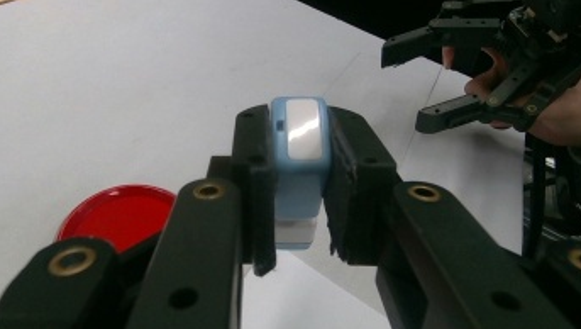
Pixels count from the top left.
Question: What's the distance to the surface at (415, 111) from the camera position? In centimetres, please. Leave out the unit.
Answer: 38.2

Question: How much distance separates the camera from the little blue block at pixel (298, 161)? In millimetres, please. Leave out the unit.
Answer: 100

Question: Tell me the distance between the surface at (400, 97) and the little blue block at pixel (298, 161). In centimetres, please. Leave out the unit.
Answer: 31.9

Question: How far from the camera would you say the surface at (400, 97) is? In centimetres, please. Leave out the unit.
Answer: 39.1

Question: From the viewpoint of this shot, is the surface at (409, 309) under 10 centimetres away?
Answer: yes

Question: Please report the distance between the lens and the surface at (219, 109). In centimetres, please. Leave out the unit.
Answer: 30.8

